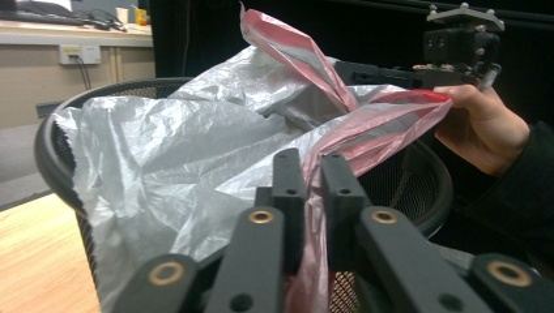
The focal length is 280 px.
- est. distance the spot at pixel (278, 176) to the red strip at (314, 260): 1.1in
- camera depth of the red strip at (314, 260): 3.4in
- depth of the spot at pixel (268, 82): 8.9in
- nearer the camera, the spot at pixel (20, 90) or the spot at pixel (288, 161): The spot at pixel (288, 161)
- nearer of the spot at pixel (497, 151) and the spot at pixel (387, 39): The spot at pixel (497, 151)
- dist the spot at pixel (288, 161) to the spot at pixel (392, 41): 43.2in
